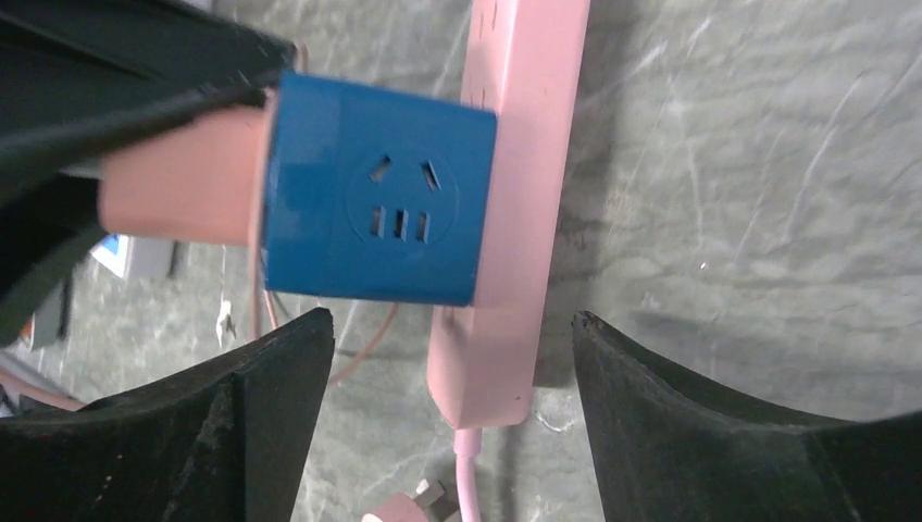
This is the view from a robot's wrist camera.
Suppose a detector swapped the horizontal pixel positions of the pink power strip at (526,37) and the plug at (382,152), with x growing rightward. Would the x-value it gives the pink power strip be too small or too large? -> too small
If the pink power strip were slid straight toward the plug, would it move right or left across the image? -> left
